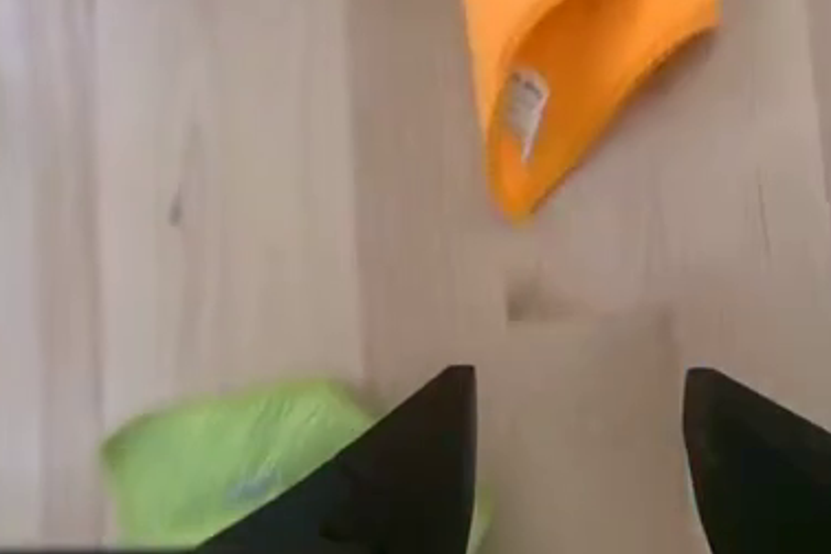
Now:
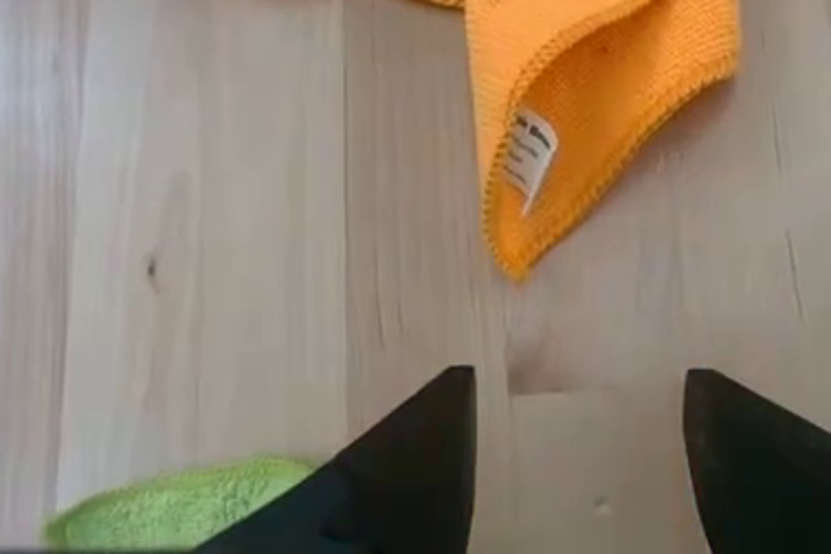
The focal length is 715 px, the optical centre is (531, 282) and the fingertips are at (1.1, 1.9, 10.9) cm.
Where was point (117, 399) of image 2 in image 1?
[153, 332]
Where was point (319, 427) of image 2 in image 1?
[341, 349]
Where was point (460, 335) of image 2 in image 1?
[465, 271]
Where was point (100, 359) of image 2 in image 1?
[134, 297]
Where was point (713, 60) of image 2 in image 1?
[694, 13]
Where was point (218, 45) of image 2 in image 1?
[223, 0]
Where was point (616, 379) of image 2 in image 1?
[605, 310]
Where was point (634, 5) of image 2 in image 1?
out of view
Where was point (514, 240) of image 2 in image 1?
[515, 185]
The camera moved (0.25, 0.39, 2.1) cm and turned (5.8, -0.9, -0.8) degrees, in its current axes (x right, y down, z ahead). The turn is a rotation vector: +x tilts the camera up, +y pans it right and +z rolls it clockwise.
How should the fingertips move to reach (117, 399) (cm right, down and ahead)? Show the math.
In image 1: (153, 332)
Lens distortion: small
Corrected for the turn = (153, 332) rotated by (-5.8, 0.9, 0.8) degrees = (162, 400)
Parallax in x = 162 − 117 = 45 px
Pixels from centre = 162 − 531 = -369 px
Depth = (focal length × move right − pixels from centre × move ahead) ÷ parallax = (715 × 0.25 − (-369) × 2.1) ÷ 45 = (178.75 − (-774.9)) ÷ 45 = 953.65 ÷ 45 = 21.2 cm
Right of the camera = (x − centre x) × depth ÷ focal length = (117 − 531) × 21.2 ÷ 715 = -12.3 cm
Down from the camera = (y − centre y) × depth ÷ focal length = (399 − 282) × 21.2 ÷ 715 = 3.5 cm
From the fingertips = (right, down, depth) − fingertips = (-12.3, 3.5, 21.2) − (1.1, 1.9, 10.9) = (-13.4, 1.6, 10.3) cm
Between the fingers? no
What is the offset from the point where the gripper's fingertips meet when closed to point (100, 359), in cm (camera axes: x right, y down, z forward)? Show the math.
In image 1: (134, 297)
Lens distortion: small
Corrected for the turn = (134, 297) rotated by (-5.8, 0.9, 0.8) degrees = (145, 364)
Parallax in x = 145 − 100 = 45 px
Pixels from centre = 145 − 531 = -386 px
Depth = (focal length × move right − pixels from centre × move ahead) ÷ parallax = (715 × 0.25 − (-386) × 2.1) ÷ 45 = (178.75 − (-810.6)) ÷ 45 = 989.35 ÷ 45 = 22.0 cm
Right of the camera = (x − centre x) × depth ÷ focal length = (100 − 531) × 22.0 ÷ 715 = -13.3 cm
Down from the camera = (y − centre y) × depth ÷ focal length = (359 − 282) × 22.0 ÷ 715 = 2.4 cm
From the fingertips = (right, down, depth) − fingertips = (-13.3, 2.4, 22.0) − (1.1, 1.9, 10.9) = (-14.4, 0.5, 11.1) cm
Between the fingers? no
